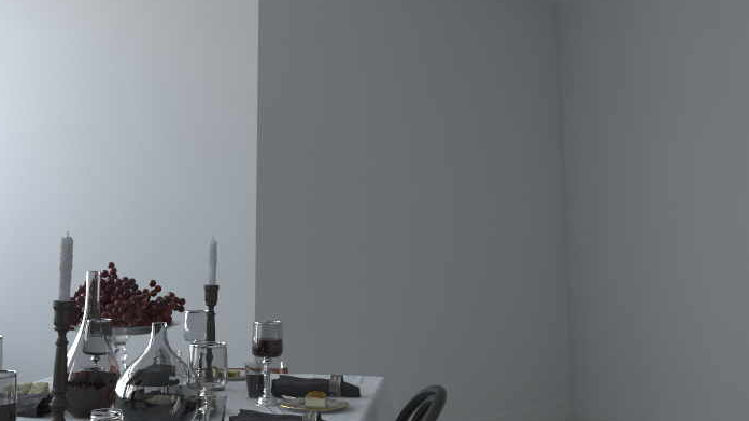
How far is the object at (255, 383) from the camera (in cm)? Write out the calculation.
Edges: (253, 362), (257, 400)
Physical size: about 10.6 cm
Size in pixels = sqrt((257 - 253)^2 + (400 - 362)^2) = 38 px
Focal length: about 950 px
Distance from the camera = focal length * physical size / size in pixels = 950 * 10.6 / 38 = 265.0 cm
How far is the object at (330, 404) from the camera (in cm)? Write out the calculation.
Edges: (279, 404), (348, 405)
Physical size: about 18.1 cm
Size in pixels = sqrt((348 - 279)^2 + (405 - 404)^2) = 69 px
Distance from the camera = focal length * physical size / size in pixels = 950 * 18.1 / 69 = 249.2 cm
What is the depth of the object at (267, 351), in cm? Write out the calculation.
Edges: (270, 320), (270, 410)
Physical size: about 24.1 cm
Size in pixels = 410 - 320 = 90 px
Distance from the camera = focal length * physical size / size in pixels = 950 * 24.1 / 90 = 254.4 cm
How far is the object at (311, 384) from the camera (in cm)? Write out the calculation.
Edges: (271, 388), (359, 388)
Physical size: about 25.1 cm
Size in pixels = 359 - 271 = 88 px
Distance from the camera = focal length * physical size / size in pixels = 950 * 25.1 / 88 = 271.0 cm
